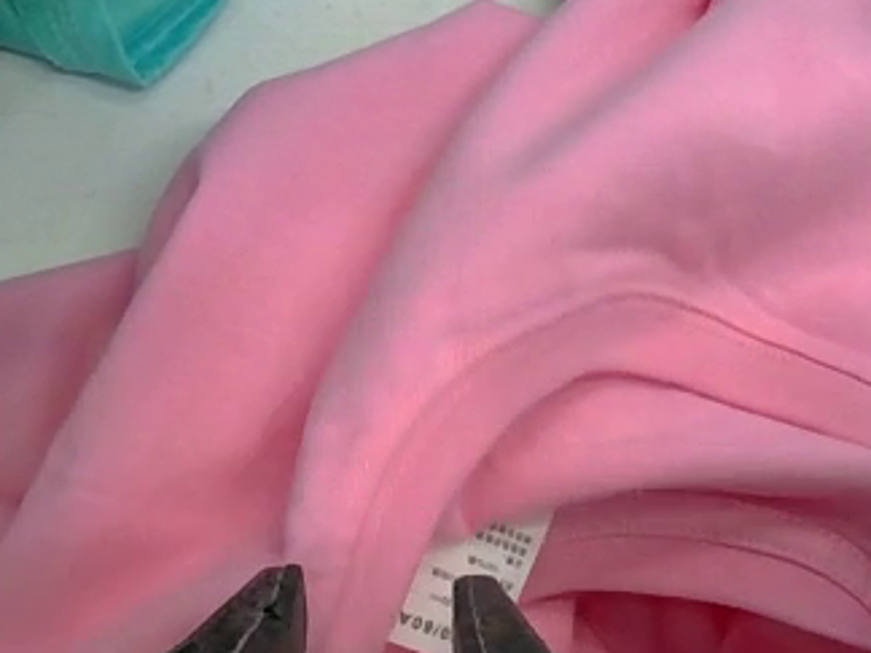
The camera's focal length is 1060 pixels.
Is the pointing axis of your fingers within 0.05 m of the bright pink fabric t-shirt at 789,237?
no
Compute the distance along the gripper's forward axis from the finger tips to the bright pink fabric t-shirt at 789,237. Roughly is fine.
roughly 0.12 m
